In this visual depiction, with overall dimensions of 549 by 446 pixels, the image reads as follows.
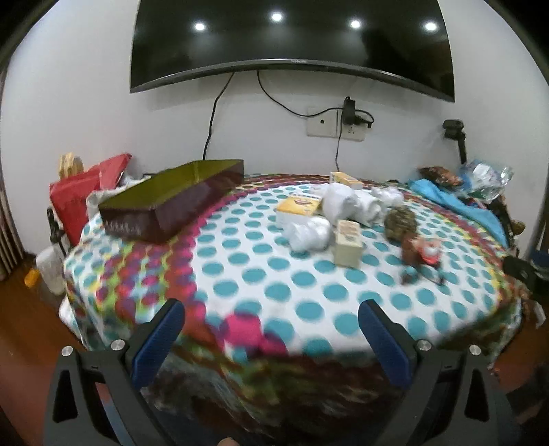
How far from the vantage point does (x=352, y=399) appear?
0.528 ft

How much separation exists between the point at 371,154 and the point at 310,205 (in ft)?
1.319

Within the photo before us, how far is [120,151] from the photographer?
0.582 m

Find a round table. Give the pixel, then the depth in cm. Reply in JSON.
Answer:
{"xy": [275, 292], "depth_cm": 19.2}

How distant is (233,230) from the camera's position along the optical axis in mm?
296

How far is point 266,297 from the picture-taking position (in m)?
0.185

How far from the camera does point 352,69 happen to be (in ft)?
1.190

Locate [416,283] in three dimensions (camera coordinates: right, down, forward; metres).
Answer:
(0.161, 0.052, 0.189)

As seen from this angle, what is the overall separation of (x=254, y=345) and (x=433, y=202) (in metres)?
0.547

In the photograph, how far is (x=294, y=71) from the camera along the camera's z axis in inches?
17.68

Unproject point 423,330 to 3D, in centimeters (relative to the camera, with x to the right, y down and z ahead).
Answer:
(13.5, 8.3, 13.6)

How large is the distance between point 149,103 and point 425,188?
88.2cm

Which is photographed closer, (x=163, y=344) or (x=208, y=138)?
(x=163, y=344)

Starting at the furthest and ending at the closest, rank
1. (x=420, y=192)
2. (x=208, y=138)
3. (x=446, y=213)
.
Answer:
1. (x=208, y=138)
2. (x=420, y=192)
3. (x=446, y=213)

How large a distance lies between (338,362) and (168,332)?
0.129m

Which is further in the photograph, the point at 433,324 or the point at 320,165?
the point at 320,165

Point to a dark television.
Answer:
(292, 38)

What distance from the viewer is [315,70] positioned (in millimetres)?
399

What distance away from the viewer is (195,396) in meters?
0.325
